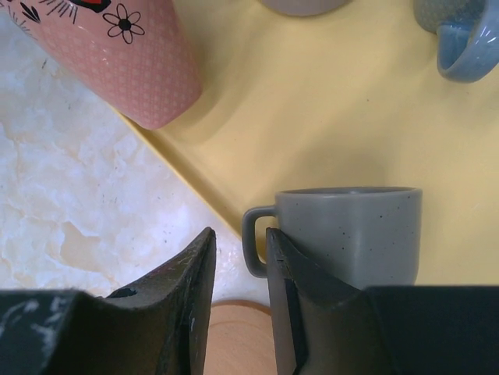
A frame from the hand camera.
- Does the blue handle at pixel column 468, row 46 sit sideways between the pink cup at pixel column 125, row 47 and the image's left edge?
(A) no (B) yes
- (A) no
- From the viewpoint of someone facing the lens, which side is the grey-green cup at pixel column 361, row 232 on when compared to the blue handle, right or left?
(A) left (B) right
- (B) right
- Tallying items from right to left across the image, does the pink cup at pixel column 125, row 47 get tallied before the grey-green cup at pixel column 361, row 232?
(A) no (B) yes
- (A) no
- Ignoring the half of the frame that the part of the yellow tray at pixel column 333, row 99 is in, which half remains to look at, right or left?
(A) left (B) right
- (A) left
